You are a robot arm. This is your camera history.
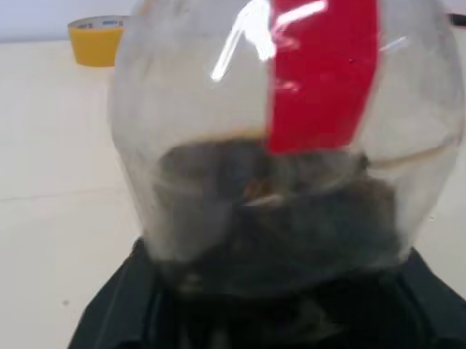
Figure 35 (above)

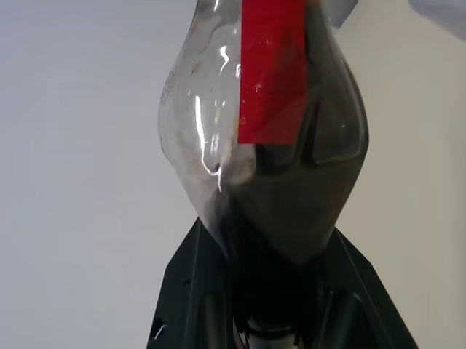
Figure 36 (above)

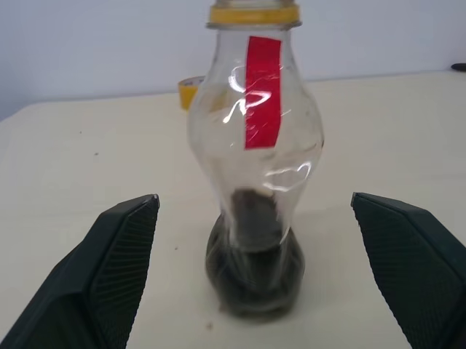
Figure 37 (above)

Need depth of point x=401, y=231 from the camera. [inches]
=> 2.9 inches
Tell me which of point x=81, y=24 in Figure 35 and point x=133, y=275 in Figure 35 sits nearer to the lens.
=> Point x=133, y=275 in Figure 35
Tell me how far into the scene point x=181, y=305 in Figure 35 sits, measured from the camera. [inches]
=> 2.8 inches
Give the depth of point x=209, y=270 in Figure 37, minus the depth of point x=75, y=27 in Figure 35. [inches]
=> -10.5 inches
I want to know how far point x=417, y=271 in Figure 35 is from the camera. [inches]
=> 3.1 inches
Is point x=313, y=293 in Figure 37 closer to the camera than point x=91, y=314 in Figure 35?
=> No
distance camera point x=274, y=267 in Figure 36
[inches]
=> 2.5 inches
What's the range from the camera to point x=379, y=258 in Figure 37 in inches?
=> 3.4 inches
